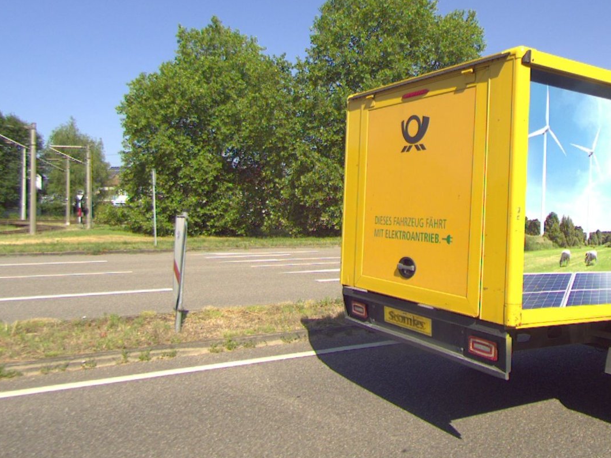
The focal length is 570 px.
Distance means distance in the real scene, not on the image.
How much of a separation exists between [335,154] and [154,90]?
148 feet

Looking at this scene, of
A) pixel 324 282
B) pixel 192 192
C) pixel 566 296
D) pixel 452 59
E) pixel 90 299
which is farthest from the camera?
pixel 192 192

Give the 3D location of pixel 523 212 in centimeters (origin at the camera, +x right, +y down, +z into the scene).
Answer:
(121, -8, 310)

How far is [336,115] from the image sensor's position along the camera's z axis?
101 inches

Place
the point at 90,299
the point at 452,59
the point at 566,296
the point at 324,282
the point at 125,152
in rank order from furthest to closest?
the point at 125,152 > the point at 90,299 > the point at 566,296 > the point at 452,59 > the point at 324,282

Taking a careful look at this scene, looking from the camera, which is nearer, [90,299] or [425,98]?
[425,98]

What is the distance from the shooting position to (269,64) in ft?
10.3

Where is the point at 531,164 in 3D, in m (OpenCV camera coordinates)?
(1.27, -0.35, 3.11)

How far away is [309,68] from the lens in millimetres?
2789

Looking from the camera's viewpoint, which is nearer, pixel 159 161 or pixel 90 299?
pixel 90 299

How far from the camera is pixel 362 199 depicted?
259 cm

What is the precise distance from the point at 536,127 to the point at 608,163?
621 millimetres

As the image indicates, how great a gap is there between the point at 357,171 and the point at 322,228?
1.02 ft

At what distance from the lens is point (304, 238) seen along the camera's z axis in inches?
111

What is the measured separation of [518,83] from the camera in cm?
305

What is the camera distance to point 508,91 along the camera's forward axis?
9.79 ft

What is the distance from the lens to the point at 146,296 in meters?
9.05

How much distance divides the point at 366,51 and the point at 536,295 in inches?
65.7

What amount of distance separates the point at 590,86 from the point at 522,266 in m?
1.12

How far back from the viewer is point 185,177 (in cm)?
4309

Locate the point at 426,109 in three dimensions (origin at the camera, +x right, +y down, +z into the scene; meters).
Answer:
(0.59, -0.57, 2.74)

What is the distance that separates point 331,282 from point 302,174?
555 mm

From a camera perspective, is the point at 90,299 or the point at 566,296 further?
the point at 90,299
